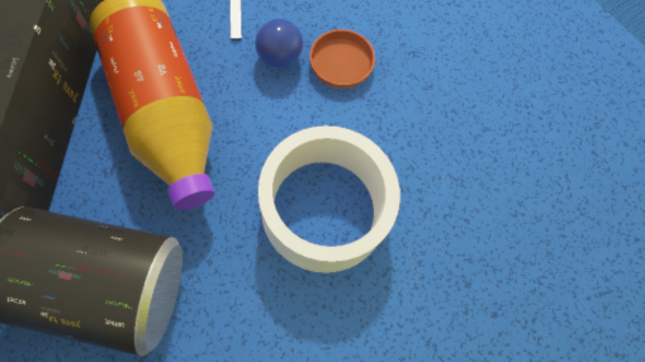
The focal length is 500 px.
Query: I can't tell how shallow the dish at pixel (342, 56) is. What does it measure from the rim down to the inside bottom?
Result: 0.9 cm
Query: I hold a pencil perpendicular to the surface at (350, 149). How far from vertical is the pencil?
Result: 89°
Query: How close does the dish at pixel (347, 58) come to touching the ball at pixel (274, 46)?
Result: 0.8 cm
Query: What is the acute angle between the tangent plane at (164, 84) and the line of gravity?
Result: 72°
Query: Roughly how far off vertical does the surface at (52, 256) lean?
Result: 80°
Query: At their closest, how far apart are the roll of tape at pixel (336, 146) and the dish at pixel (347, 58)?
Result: 5.5 cm
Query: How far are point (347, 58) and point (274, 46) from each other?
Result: 7.0 cm
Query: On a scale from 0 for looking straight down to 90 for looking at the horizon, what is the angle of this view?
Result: 19°
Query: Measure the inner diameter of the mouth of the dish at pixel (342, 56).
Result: 5.1 cm
